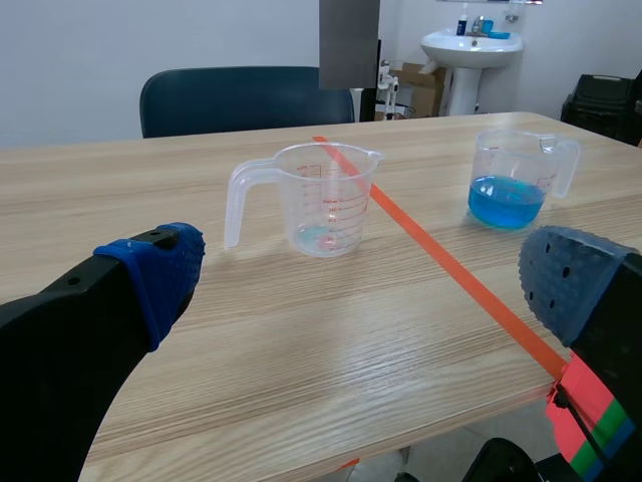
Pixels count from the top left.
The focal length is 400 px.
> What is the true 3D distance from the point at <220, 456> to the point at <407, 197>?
Roughly 370mm.
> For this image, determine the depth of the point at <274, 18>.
Looks like 1428mm.
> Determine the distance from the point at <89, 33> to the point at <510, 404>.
Approximately 1126mm.
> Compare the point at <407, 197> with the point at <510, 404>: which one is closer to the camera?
I'd say the point at <510, 404>.
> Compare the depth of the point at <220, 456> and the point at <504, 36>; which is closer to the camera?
The point at <220, 456> is closest.
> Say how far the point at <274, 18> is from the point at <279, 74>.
I get 788mm.
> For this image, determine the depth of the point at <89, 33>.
Somewhere near 920mm.
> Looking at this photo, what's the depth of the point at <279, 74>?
About 810mm.
